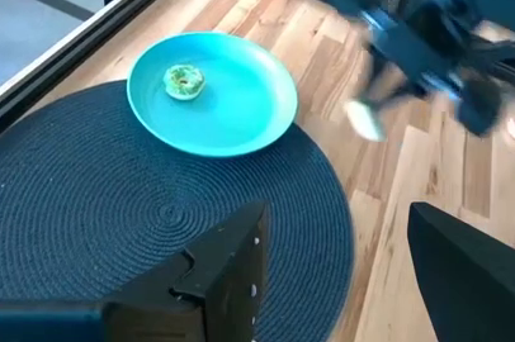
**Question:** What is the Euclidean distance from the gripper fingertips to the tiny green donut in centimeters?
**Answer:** 44.7

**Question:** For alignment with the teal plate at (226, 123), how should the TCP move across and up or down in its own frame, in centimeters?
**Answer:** left 11.5, down 8.5

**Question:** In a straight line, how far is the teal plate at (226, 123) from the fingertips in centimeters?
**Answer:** 41.7

